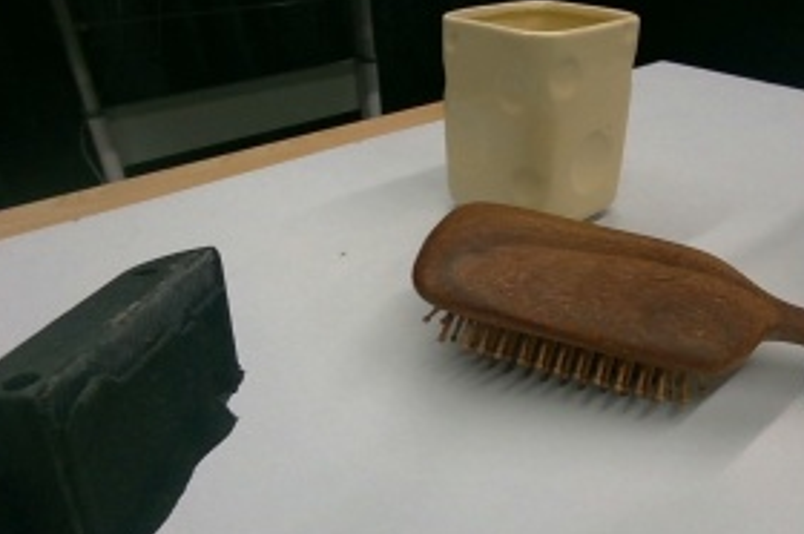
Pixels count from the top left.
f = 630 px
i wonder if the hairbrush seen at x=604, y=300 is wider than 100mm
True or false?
false

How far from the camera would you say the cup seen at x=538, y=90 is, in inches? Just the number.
11.6

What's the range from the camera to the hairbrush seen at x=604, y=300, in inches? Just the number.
8.8

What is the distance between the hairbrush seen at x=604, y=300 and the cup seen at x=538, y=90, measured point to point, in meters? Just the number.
0.123

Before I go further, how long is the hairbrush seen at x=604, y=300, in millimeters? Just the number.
126

